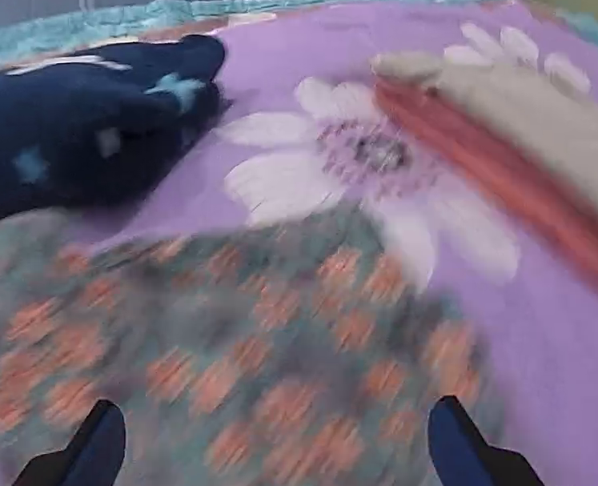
**Question:** Point (x=30, y=380) vs point (x=239, y=168): is the first one nearer the camera?
**Answer:** yes

**Question:** Could you estimate how far point (x=519, y=443) is from the camera? Answer in a sentence.
**Answer:** Point (x=519, y=443) appears at a camera distance of 204 mm.

**Question:** Tell me how far it is between point (x=118, y=85) and point (x=519, y=443). Answer in a sentence.
**Answer:** The 3D distance between point (x=118, y=85) and point (x=519, y=443) comes to 305 mm.

**Question:** Work out how far point (x=118, y=85) is from the camera's viewpoint. Answer in a sentence.
**Answer:** The distance from the camera to point (x=118, y=85) is 288 mm.

**Question:** Answer this for the image: point (x=283, y=177) closer to the camera than point (x=66, y=128)?
**Answer:** no

**Question:** Less than 1000 mm from the camera: is that where point (x=293, y=33) is?
**Answer:** yes

**Question:** How far are point (x=30, y=380) and point (x=283, y=177) from each other? Answer in a sentence.
**Answer:** The direct distance between point (x=30, y=380) and point (x=283, y=177) works out to 199 mm.

